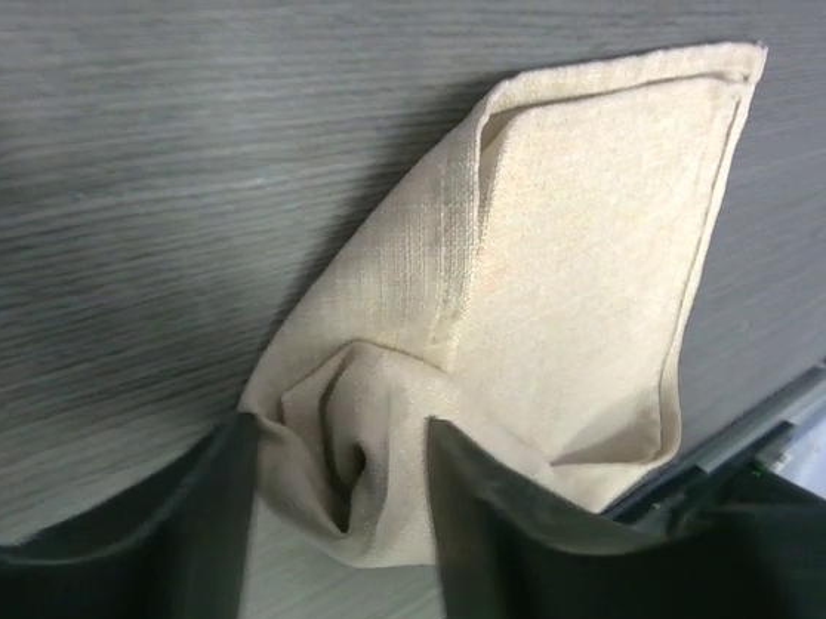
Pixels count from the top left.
Where does the napkin @ (589, 267) sit, left or right, with respect to the gripper? Reply in plain English.
Horizontally, the napkin @ (589, 267) is offset from the gripper to the right.

Is the gripper going to be short of the napkin @ (589, 267) even after moving 4.6 cm in the direction it points?
yes

